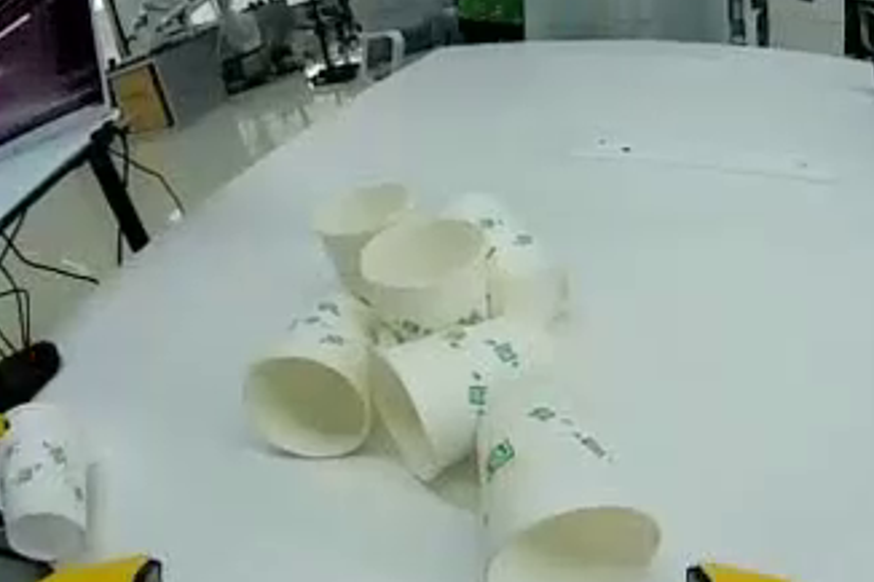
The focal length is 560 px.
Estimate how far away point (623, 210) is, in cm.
47.4
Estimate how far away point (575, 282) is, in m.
0.40
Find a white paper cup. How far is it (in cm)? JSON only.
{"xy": [435, 379], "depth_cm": 26.3}
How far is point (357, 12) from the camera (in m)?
1.90
